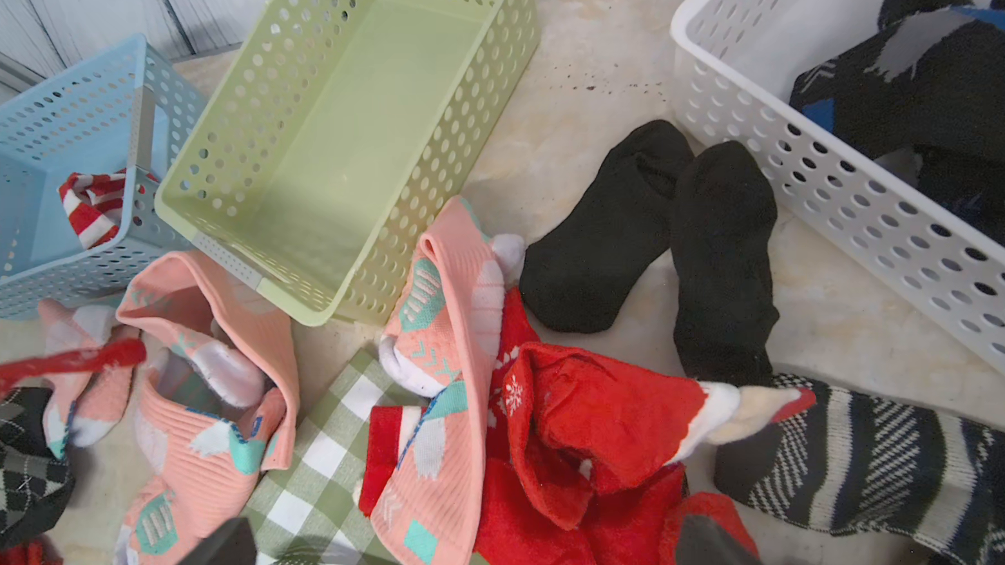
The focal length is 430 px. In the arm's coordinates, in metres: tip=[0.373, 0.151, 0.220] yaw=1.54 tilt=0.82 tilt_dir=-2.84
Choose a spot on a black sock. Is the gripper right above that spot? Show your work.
Black sock: pixel (587, 263)
Spot straight below the gripper: (568, 462)
Offset right in the image ≈ 0.017 m
Offset up in the image ≈ 0.118 m
Image right, in the arm's axes = (cos(yaw), sin(yaw)) = (cos(1.54), sin(1.54)) = (0.031, 1.000)
Image up, in the arm's axes = (-sin(yaw), cos(yaw)) = (-1.000, 0.031)
Move = offset right × image right + offset up × image up = 0.017 × (0.031, 1.000) + 0.118 × (-1.000, 0.031) = (-0.117, 0.021) m
Goal = tip + move = (0.373, 0.151) + (-0.117, 0.021) = (0.256, 0.172) m
Distance to move = √((-0.117)² + 0.021²) = 0.119 m
Lined up (within 0.02 m)? 0.119 ≥ 0.02, so no
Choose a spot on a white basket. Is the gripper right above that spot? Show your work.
White basket: pixel (750, 33)
Spot straight below the gripper: (568, 462)
Offset right in the image ≈ 0.134 m
Offset up in the image ≈ 0.257 m
Image right, in the arm's axes = (cos(yaw), sin(yaw)) = (cos(1.54), sin(1.54)) = (0.031, 1.000)
Image up, in the arm's axes = (-sin(yaw), cos(yaw)) = (-1.000, 0.031)
Move = offset right × image right + offset up × image up = 0.134 × (0.031, 1.000) + 0.257 × (-1.000, 0.031) = (-0.253, 0.142) m
Goal = tip + move = (0.373, 0.151) + (-0.253, 0.142) = (0.120, 0.293) m
Distance to move = √((-0.253)² + 0.142²) = 0.290 m
Lined up (within 0.02 m)? 0.290 ≥ 0.02, so no
